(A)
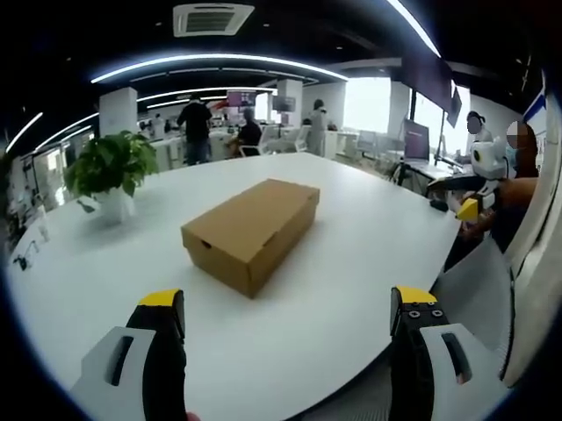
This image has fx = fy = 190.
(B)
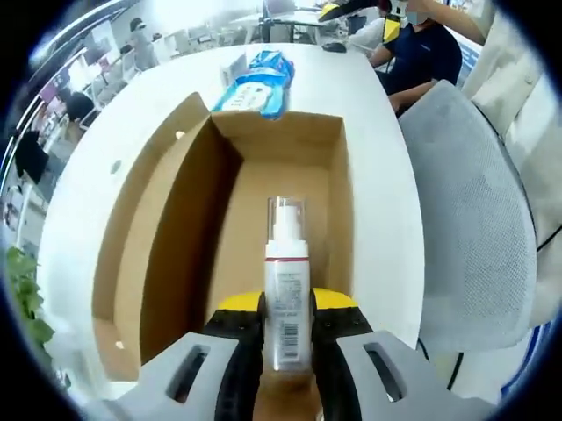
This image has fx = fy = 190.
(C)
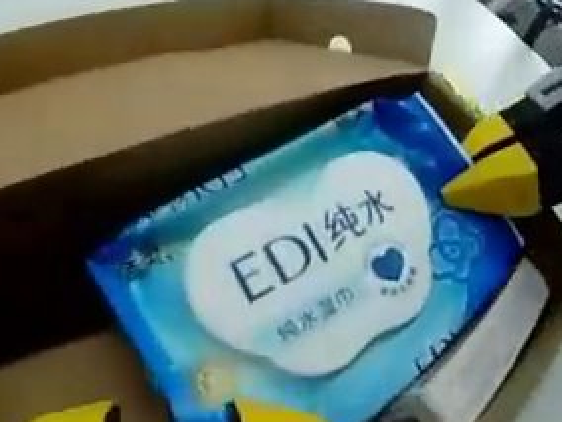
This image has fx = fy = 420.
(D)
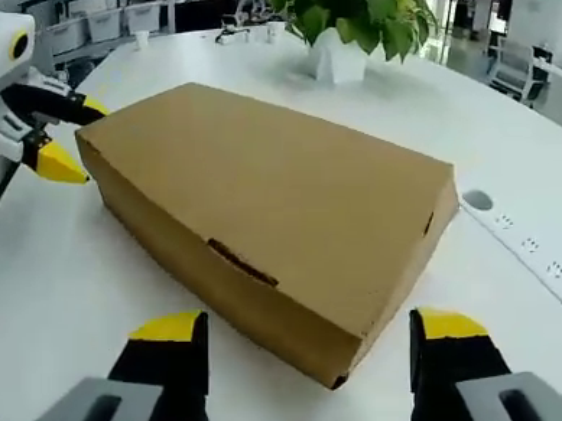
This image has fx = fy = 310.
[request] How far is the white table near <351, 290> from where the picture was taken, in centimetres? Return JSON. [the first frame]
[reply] {"answer_cm": 30}
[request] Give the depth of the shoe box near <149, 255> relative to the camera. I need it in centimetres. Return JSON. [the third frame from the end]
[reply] {"answer_cm": 12}
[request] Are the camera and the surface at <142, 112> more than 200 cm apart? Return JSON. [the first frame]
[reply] {"answer": true}
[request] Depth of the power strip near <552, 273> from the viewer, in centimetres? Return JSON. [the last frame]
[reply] {"answer_cm": 21}
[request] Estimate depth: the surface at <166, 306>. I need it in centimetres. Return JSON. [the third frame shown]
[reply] {"answer_cm": 14}
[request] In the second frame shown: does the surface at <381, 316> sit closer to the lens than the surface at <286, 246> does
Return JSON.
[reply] {"answer": false}
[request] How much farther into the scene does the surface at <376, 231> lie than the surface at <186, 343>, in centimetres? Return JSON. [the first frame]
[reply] {"answer_cm": 27}
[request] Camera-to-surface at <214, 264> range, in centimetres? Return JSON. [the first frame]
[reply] {"answer_cm": 28}
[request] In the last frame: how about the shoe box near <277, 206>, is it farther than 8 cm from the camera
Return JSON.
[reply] {"answer": true}
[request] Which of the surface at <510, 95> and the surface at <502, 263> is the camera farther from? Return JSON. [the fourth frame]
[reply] {"answer": "surface at <510, 95>"}
